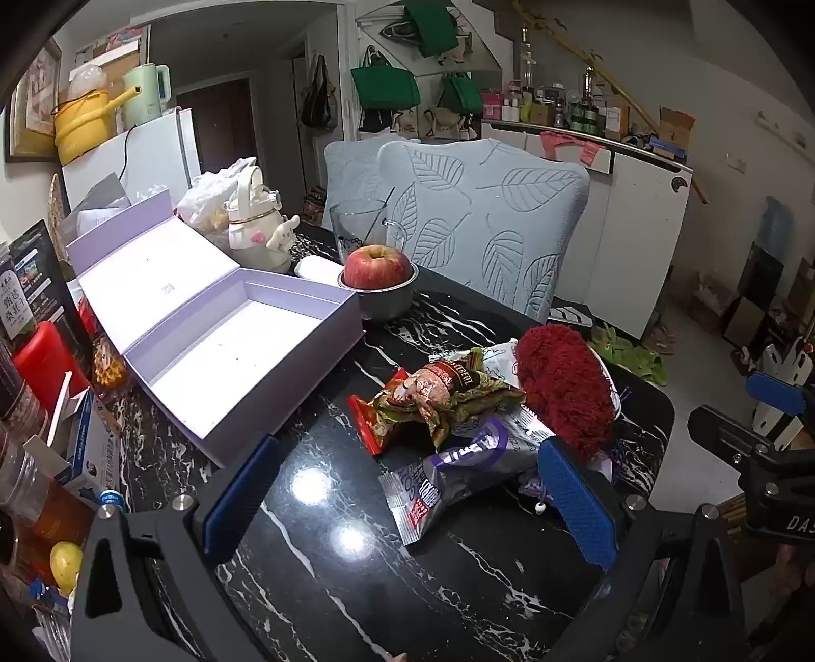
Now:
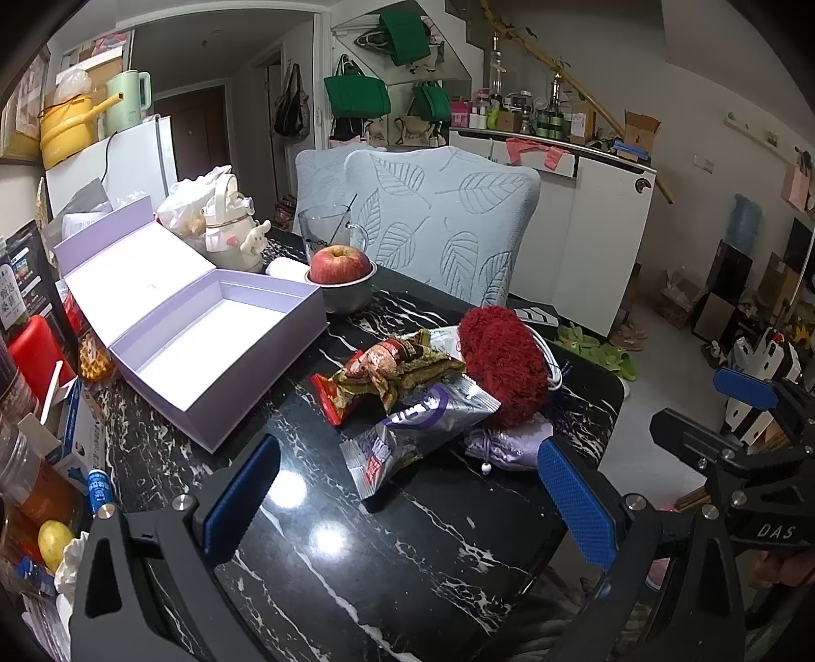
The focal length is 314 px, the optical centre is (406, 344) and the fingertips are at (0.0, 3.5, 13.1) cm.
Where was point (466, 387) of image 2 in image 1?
[526, 421]
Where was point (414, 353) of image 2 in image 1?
[470, 382]
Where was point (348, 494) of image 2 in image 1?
[387, 534]
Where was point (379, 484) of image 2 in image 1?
[425, 529]
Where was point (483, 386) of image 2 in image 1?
[544, 420]
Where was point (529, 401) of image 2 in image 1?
[596, 441]
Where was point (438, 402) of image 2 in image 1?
[497, 440]
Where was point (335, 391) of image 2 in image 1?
[375, 417]
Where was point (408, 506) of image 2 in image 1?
[454, 548]
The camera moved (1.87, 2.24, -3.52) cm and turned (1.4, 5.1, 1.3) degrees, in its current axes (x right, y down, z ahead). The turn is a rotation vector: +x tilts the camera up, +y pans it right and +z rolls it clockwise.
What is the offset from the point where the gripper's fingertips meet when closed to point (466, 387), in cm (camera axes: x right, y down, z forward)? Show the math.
In image 1: (526, 421)
Lens distortion: too large to triangulate
Depth by eye ≈ 24.1 cm
Right of the camera = (x − centre x) × depth / focal length = (466 − 406) × 24.1 / 314 = 4.6 cm
Down from the camera = (y − centre y) × depth / focal length = (387 − 344) × 24.1 / 314 = 3.3 cm
Offset = (right, down, depth) − fingertips = (4.6, 3.3, 24.1) − (0.0, 3.5, 13.1) = (4.6, -0.2, 11.0) cm
Between the fingers? no
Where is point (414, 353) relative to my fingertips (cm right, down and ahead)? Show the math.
In image 1: (470, 382)
Lens distortion: small
Corrected for the turn = (470, 382) rotated by (-1.4, -5.1, -1.3) degrees = (442, 388)
Disparity in y = 388 − 353 = 35 px
Pixels from centre = 388 − 344 = 44 px
Depth = (focal length × move down − pixels from centre × move ahead) / disparity = (314 × 2.24 − 44 × (-3.52)) / 35 = (703.36 − (-154.88)) / 35 = 858.24 / 35 = 24.5 cm
Right of the camera = (x − centre x) × depth / focal length = (414 − 406) × 24.5 / 314 = 0.6 cm
Down from the camera = (y − centre y) × depth / focal length = (353 − 344) × 24.5 / 314 = 0.7 cm
Offset = (right, down, depth) − fingertips = (0.6, 0.7, 24.5) − (0.0, 3.5, 13.1) = (0.6, -2.8, 11.4) cm
Between the fingers? no
